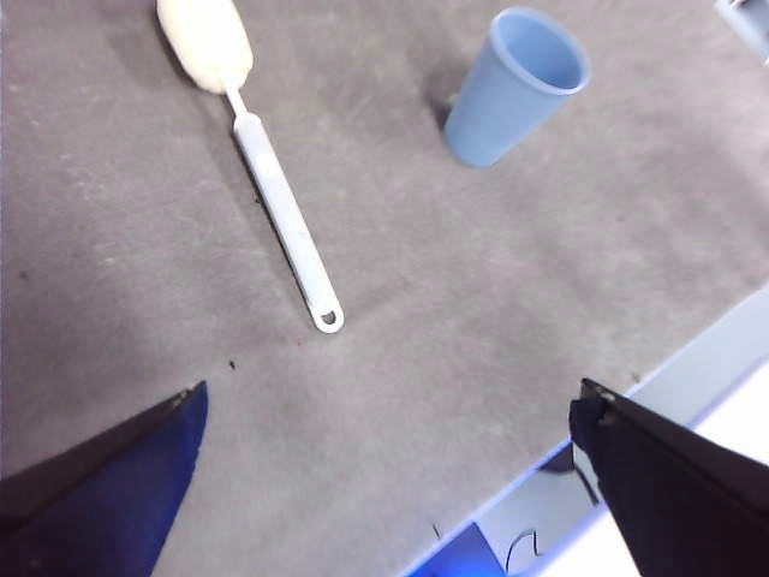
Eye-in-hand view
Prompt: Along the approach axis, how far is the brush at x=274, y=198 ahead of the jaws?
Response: Approximately 0.267 m.

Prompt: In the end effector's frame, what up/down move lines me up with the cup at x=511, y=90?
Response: It's 0.067 m up.

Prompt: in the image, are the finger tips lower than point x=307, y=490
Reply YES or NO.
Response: NO.

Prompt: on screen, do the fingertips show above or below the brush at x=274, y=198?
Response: In the picture, the fingertips are below the brush at x=274, y=198.

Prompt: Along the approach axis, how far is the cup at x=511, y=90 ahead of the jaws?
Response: Approximately 0.323 m.

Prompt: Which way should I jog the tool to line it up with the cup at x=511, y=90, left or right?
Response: From what I can see, right.

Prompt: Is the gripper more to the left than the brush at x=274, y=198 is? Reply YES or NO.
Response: NO.

